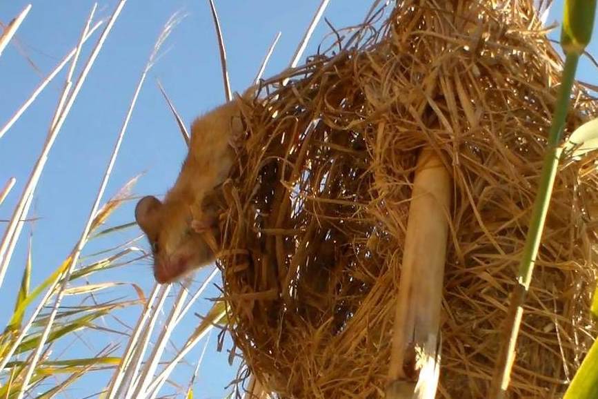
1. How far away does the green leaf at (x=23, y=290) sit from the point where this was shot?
Roughly 0.802 m from the viewpoint.
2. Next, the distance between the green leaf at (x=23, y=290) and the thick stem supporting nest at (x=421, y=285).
Roughly 0.336 m in a straight line.
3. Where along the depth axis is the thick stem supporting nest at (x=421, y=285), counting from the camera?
I'd estimate 0.561 m.
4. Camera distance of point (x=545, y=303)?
Somewhere near 0.576 m.
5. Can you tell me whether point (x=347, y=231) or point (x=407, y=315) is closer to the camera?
Should be point (x=407, y=315).
